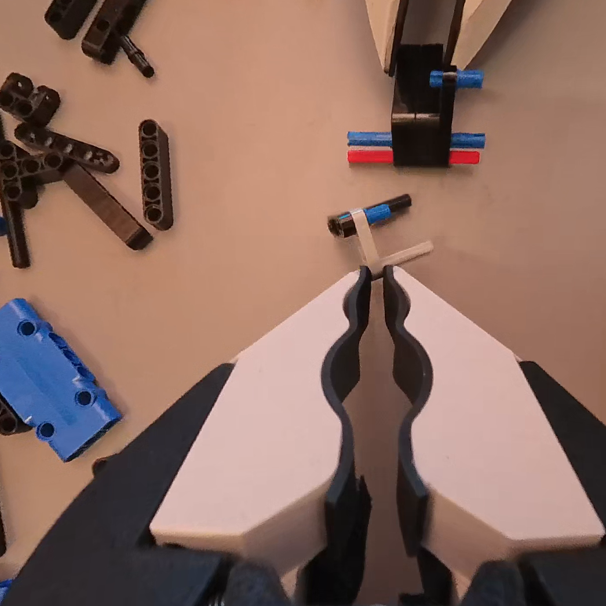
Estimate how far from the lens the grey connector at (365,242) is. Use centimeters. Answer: 14.8 centimeters
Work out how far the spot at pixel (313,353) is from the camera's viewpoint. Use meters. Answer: 0.098 meters
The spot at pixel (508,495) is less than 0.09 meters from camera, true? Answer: yep
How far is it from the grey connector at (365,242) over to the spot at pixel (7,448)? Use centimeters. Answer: 14.6 centimeters
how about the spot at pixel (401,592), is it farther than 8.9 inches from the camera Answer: nope
